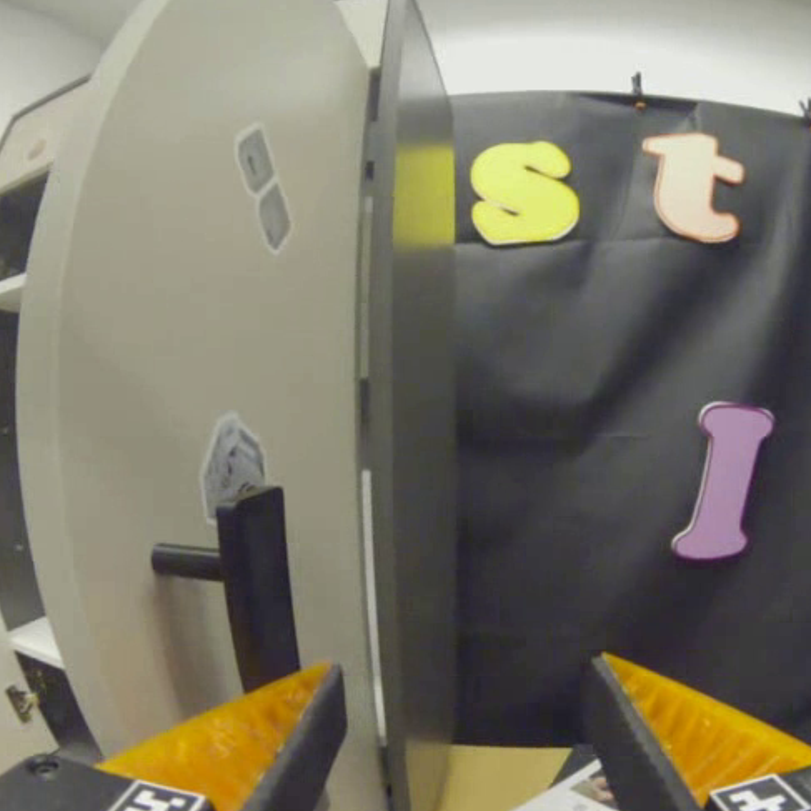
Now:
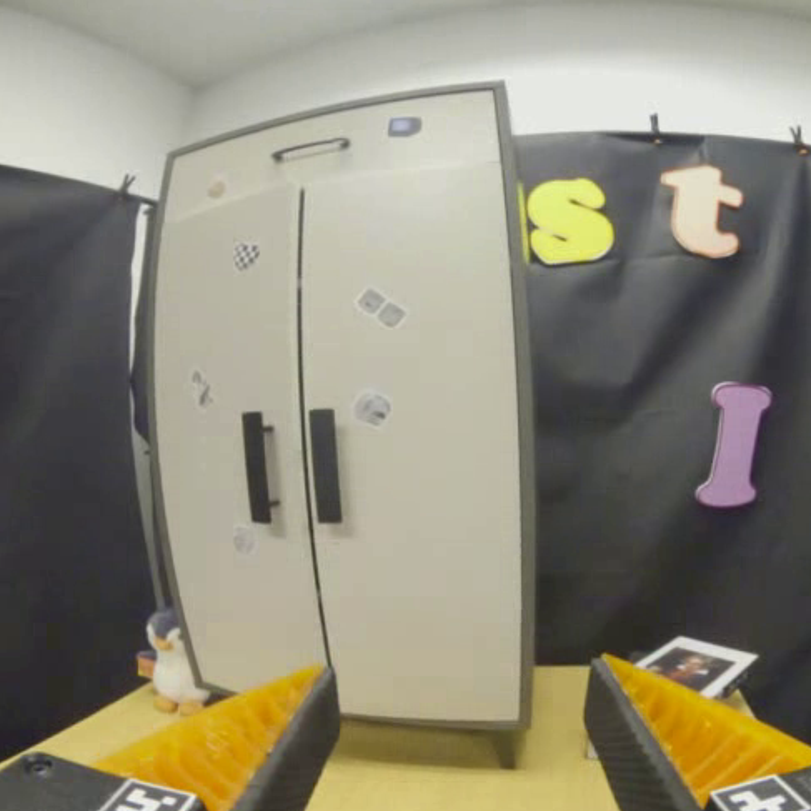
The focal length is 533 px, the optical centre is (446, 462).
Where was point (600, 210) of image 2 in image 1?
[563, 180]
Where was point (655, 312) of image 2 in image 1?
[629, 309]
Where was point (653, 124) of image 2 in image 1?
[635, 85]
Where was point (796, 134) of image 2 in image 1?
[807, 107]
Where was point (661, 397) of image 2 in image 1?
[634, 417]
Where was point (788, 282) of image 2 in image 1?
[797, 280]
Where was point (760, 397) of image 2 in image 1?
[759, 422]
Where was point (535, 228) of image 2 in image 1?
[478, 200]
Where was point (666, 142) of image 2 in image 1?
[651, 106]
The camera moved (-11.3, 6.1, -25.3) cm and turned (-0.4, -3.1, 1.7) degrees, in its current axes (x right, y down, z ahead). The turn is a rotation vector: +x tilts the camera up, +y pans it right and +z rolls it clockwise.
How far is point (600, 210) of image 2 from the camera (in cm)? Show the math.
Same point in image 1: (563, 180)
Lens distortion: too large to triangulate
Depth by eye ~ 108.5 cm
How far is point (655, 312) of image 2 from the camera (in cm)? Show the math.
Same point in image 1: (629, 309)
Lens distortion: too large to triangulate
Depth by eye ~ 108.4 cm
